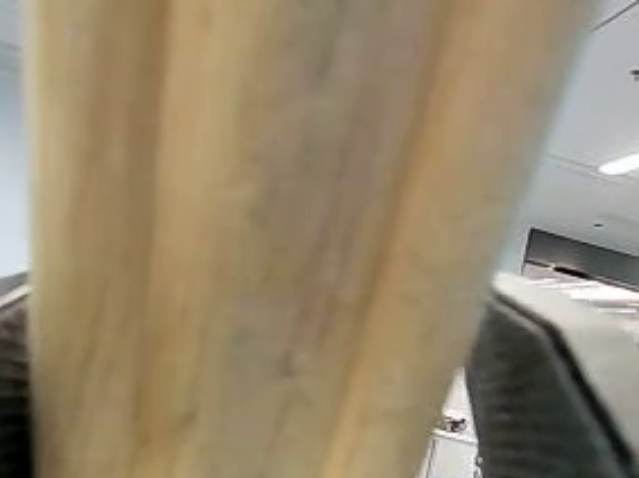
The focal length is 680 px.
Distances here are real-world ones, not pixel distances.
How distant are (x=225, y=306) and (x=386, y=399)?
2.0 cm

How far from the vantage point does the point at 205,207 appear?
0.197 ft

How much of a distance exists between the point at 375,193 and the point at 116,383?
3.2 cm

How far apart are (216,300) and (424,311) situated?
0.80 inches

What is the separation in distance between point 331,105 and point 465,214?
1.7 centimetres

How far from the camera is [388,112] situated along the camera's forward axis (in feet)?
0.192

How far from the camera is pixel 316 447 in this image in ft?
0.240

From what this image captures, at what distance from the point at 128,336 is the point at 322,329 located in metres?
0.019

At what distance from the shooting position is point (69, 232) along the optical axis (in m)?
0.062

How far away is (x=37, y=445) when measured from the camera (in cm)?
7.3

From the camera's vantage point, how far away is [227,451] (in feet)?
0.235

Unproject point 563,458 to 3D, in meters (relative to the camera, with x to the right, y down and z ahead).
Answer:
(0.023, 0.021, 0.071)

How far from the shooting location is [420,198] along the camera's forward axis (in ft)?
0.207

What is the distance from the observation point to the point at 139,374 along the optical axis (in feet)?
0.220

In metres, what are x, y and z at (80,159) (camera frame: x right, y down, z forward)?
(-0.022, -0.007, 0.060)

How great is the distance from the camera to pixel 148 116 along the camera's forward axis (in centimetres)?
5.9

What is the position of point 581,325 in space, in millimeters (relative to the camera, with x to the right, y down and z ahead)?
(28, 9, 78)

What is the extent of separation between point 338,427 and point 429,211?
0.025m
